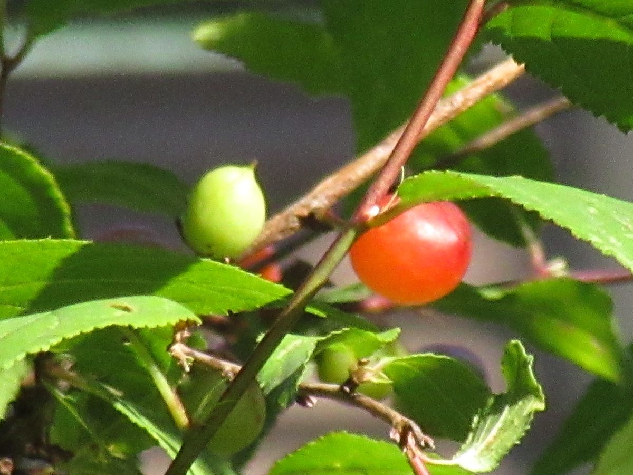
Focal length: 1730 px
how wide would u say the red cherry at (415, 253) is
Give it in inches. 0.5 in
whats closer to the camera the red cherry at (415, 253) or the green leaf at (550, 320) The red cherry
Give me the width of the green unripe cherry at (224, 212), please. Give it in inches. 0.3 in
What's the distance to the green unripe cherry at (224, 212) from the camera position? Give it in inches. 6.8 in
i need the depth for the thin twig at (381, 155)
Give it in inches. 7.2 in
